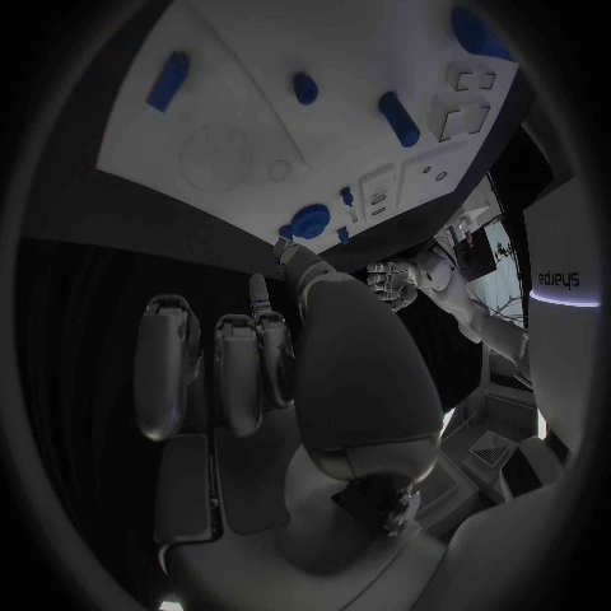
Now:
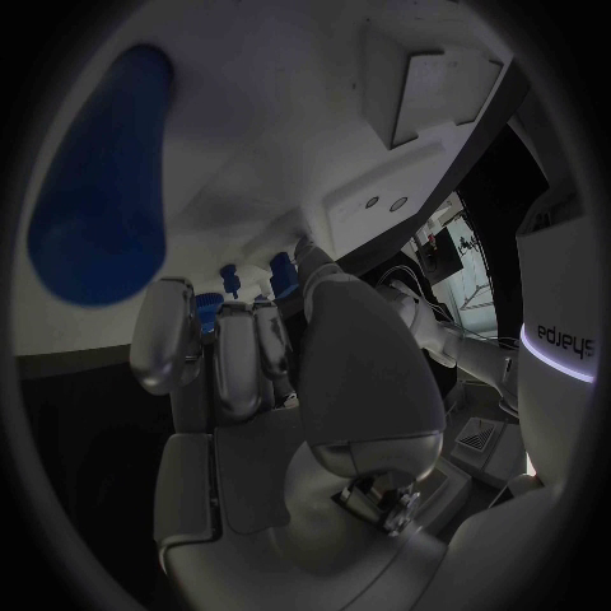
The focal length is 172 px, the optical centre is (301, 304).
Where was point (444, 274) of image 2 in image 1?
[479, 273]
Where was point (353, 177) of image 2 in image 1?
[419, 153]
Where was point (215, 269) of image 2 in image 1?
[341, 185]
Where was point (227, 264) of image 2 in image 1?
[347, 185]
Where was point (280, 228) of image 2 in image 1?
[382, 170]
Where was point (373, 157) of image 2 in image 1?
[429, 144]
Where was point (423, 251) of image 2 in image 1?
[459, 247]
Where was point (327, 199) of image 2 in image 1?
[405, 162]
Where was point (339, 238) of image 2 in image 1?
[404, 192]
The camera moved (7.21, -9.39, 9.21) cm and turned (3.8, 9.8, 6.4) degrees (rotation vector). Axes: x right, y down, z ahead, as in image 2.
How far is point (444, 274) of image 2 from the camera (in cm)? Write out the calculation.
In image 1: (479, 273)
Lens distortion: too large to triangulate
Depth ≈ 120.8 cm
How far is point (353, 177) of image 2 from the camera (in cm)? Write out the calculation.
In image 1: (419, 153)
Lens distortion: too large to triangulate
Depth ≈ 10.4 cm
